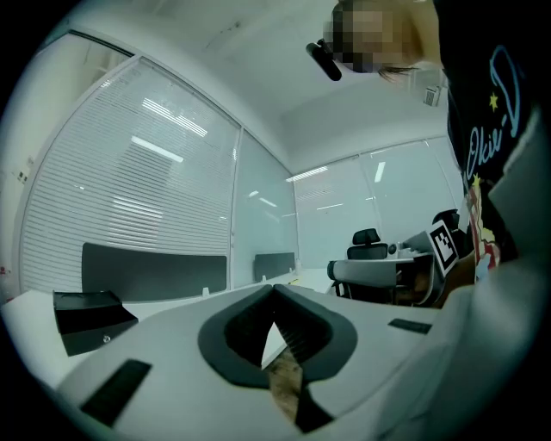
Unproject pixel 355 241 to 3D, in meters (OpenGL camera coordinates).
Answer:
(1.008, -0.306, -1.446)

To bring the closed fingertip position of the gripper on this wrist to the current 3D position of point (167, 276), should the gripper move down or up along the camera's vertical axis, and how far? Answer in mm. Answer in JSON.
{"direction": "down", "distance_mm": 244}

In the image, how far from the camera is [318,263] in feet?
5.615

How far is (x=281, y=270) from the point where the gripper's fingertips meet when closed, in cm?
135.1

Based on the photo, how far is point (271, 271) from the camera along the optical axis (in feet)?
3.971

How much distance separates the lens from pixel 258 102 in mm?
1763

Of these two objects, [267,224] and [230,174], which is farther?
[267,224]

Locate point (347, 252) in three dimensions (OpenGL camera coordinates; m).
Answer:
(0.933, -0.455, -1.491)

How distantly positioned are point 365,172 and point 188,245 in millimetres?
2175

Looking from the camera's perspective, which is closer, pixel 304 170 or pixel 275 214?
pixel 275 214

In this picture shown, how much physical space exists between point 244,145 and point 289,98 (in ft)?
6.200

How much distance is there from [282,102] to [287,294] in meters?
3.181

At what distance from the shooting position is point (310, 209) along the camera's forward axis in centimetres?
195.0

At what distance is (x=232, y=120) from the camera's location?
3.838 feet

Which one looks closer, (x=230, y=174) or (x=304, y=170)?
(x=230, y=174)

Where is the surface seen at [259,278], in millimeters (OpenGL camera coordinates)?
(-124, -533, -1055)

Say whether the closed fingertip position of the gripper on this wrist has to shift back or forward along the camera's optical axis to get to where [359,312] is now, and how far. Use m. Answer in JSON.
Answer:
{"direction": "back", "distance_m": 0.060}

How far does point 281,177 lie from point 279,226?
774mm

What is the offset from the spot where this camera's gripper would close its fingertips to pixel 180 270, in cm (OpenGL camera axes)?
(-49.8, -22.5, -45.7)

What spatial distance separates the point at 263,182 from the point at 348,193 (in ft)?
3.944

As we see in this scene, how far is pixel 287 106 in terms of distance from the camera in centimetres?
223.1

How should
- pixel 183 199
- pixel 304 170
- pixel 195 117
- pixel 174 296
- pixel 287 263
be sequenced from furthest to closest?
pixel 304 170, pixel 287 263, pixel 195 117, pixel 183 199, pixel 174 296

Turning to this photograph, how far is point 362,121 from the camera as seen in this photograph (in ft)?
5.352

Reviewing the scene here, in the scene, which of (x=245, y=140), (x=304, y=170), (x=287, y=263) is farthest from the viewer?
(x=304, y=170)

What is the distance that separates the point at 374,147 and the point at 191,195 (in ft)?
7.702

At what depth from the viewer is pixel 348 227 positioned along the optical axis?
1.594 metres

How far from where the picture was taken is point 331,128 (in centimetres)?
193.3
